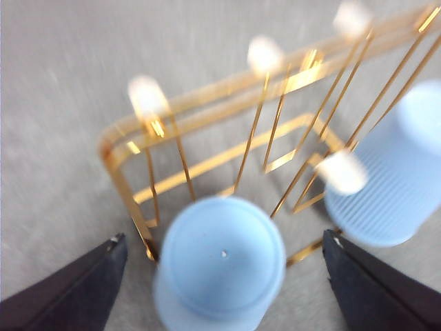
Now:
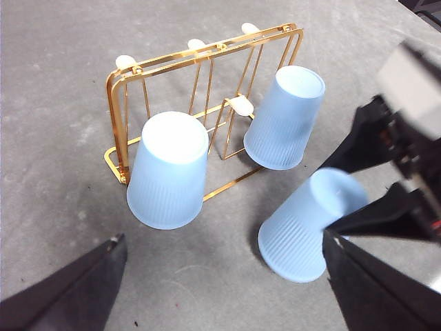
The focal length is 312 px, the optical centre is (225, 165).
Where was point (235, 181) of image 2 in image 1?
[309, 248]
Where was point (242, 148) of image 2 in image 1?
[321, 193]
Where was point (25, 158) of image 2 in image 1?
[29, 211]
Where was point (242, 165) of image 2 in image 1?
[319, 221]
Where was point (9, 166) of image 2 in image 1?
[9, 224]
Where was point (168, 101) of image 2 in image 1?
[217, 125]
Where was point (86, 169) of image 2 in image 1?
[105, 229]
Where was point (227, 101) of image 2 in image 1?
[314, 168]
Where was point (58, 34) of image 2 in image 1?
[84, 33]
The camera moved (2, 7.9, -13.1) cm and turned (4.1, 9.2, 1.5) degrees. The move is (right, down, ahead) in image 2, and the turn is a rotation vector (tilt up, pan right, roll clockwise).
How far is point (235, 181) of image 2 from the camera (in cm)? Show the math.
In image 1: (309, 248)
Lens distortion: small
Corrected for the turn = (309, 248) rotated by (-4.1, -9.2, -1.5) degrees = (261, 268)
Shift in y = 268 - 181 = 87 px
Pixels from centre = 268 - 165 = 103 px
Depth = (focal length * move down - pixels from centre * move ahead) / shift = (312 * 7.9 - 103 * (-13.1)) / 87 = (2464.8 - (-1349.3)) / 87 = 3814.1 / 87 = 43.8 cm
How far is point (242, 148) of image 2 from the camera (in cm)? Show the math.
In image 1: (321, 193)
Lens distortion: small
Corrected for the turn = (321, 193) rotated by (-4.1, -9.2, -1.5) degrees = (270, 213)
Shift in y = 213 - 148 = 65 px
Pixels from centre = 213 - 165 = 48 px
Depth = (focal length * move down - pixels from centre * move ahead) / shift = (312 * 7.9 - 48 * (-13.1)) / 65 = (2464.8 - (-628.8)) / 65 = 3093.6 / 65 = 47.6 cm
